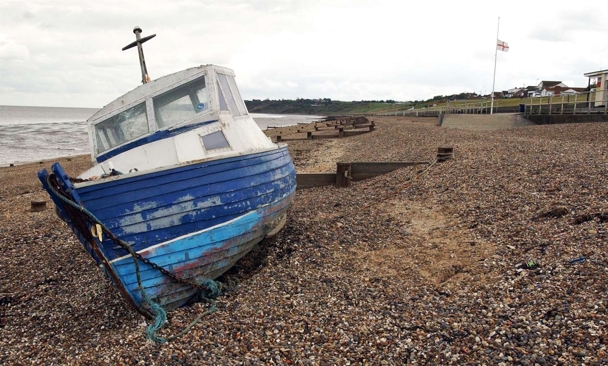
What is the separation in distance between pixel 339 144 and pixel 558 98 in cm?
3870

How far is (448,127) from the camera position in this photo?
29.0m

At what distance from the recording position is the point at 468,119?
3064 cm

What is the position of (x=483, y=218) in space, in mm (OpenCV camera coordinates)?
(3279, 646, 7645)

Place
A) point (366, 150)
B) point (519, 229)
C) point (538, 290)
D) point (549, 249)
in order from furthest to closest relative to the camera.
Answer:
point (366, 150) → point (519, 229) → point (549, 249) → point (538, 290)

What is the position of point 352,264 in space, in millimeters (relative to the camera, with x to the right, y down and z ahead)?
(782, 1297, 6695)

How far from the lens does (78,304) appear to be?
6148 millimetres

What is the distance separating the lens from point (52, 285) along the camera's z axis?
273 inches

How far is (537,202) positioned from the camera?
763 cm

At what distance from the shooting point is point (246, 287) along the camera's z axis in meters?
6.07

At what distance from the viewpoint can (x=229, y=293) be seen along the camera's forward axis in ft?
19.4

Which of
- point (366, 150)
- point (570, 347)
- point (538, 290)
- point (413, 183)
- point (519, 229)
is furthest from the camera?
point (366, 150)

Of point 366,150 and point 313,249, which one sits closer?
point 313,249

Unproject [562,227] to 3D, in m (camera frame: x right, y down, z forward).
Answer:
(3.90, 0.67, 6.30)

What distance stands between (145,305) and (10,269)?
3.97 meters

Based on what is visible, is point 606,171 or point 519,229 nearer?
point 519,229

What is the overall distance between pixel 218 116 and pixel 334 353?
4.04 meters

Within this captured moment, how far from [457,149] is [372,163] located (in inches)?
136

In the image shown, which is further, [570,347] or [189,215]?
[189,215]

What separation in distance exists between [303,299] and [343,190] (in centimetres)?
670

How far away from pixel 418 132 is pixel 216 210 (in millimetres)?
21433

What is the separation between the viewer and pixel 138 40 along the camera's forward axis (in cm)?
817

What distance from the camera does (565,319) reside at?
4.11 m
